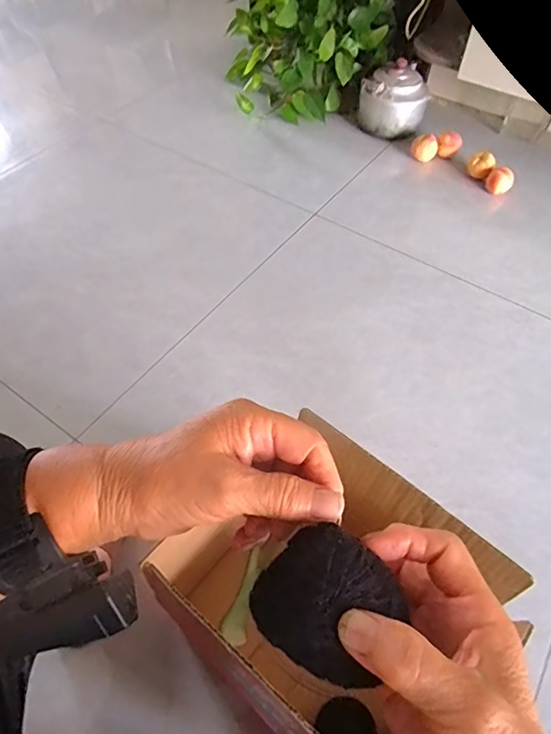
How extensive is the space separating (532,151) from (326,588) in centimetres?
166.3

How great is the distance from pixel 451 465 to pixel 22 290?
967mm

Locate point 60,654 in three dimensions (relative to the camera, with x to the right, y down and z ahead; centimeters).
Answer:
(-30.3, 40.4, 66.4)

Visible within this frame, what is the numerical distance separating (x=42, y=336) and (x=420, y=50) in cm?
136.7

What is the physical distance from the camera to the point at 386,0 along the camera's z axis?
4.407 feet

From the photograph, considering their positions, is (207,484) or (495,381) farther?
(495,381)

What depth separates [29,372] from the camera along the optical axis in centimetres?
94.3

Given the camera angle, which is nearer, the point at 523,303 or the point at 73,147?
the point at 523,303

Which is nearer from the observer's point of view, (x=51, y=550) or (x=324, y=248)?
(x=51, y=550)

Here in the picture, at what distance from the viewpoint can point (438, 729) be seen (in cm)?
18.3

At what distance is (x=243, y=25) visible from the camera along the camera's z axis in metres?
1.478

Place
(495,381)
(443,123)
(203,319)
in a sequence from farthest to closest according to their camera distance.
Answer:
(443,123), (203,319), (495,381)

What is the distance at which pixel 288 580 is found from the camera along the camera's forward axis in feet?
0.732

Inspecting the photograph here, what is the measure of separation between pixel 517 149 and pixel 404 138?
381 mm

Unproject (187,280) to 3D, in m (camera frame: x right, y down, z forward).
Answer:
(-0.201, -0.198, 1.083)

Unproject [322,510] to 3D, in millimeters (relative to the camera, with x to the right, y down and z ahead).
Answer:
(24, 73, 239)

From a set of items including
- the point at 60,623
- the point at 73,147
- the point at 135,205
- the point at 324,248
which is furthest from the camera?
the point at 73,147

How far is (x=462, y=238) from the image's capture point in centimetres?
120.9

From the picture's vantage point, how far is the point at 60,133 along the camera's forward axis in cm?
146.2

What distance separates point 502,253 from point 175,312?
815 mm

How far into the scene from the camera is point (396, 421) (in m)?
0.882

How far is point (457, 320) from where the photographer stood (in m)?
1.018

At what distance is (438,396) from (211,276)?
563 millimetres
